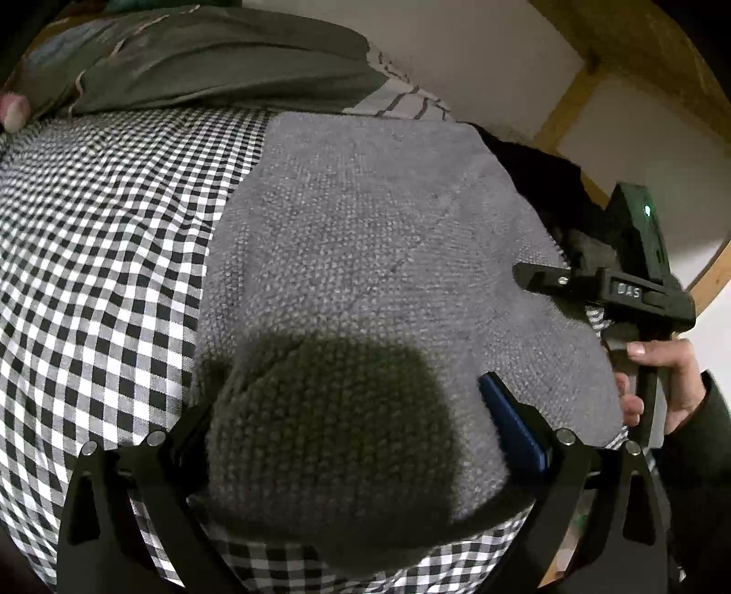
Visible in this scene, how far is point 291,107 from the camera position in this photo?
41.6 cm

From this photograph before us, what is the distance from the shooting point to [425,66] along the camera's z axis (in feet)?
2.94

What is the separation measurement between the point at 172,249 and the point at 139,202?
7.7 centimetres

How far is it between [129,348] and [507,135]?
1721mm

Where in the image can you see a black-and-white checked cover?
(101, 220)

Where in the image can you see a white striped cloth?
(402, 100)

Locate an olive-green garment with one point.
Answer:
(219,59)

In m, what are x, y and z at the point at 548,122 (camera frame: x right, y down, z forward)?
(1.051, -1.033, 1.088)

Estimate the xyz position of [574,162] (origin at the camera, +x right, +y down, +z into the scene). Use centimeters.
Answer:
(109.8, -73.4, 101.3)

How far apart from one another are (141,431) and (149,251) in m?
0.13

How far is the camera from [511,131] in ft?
3.85

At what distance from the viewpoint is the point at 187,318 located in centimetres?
15.2

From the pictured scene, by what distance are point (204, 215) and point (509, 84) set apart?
5.006 ft

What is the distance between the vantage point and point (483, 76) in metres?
0.92

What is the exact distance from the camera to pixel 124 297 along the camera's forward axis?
136mm

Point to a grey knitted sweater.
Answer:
[365, 220]

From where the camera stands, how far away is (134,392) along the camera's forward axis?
0.12 meters

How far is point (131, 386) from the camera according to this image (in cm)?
11.6
